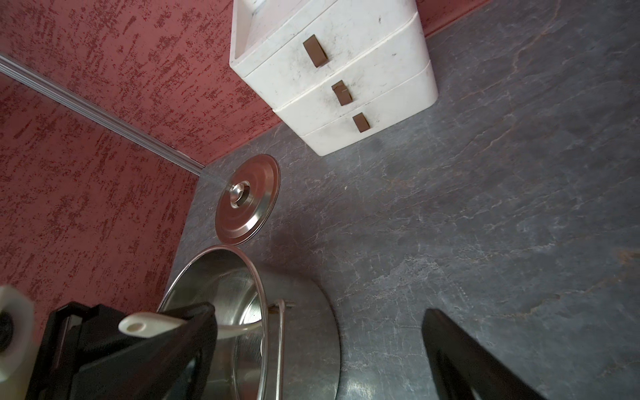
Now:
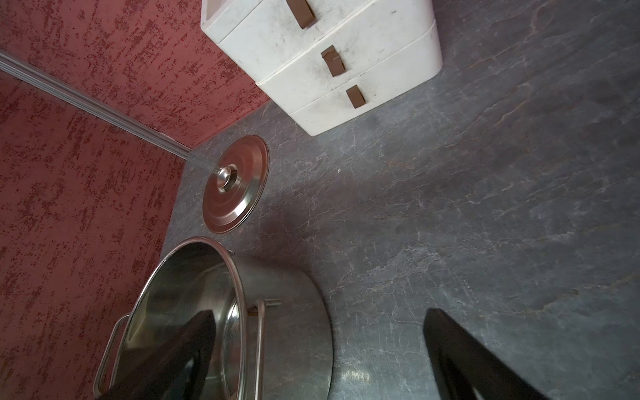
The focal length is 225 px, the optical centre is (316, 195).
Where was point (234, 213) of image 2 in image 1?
[246, 226]
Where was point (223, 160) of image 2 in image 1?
[235, 177]
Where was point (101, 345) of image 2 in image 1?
hidden
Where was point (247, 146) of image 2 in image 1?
[259, 164]
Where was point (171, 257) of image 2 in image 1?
[194, 263]
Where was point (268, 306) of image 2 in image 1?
[286, 306]
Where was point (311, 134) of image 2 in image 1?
[320, 154]
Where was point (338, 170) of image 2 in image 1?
[345, 187]
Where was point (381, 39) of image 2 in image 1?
[383, 76]
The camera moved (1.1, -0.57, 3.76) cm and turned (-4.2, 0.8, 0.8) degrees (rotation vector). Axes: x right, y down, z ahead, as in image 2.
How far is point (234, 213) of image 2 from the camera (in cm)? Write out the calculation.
Match in image 1: (246, 226)
Lens distortion: small
Corrected for the turn = (246, 226) rotated by (4.2, -0.8, -0.8) degrees = (243, 210)
Disparity in x = 243 − 234 = 9 px, too small to triangulate
Depth ≈ 54.3 cm
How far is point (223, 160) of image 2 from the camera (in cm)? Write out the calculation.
Match in image 1: (235, 177)
Lens distortion: small
Corrected for the turn = (235, 177) rotated by (4.2, -0.8, -0.8) degrees = (230, 161)
Disparity in x = 230 − 223 = 7 px, too small to triangulate
Depth ≈ 66.6 cm
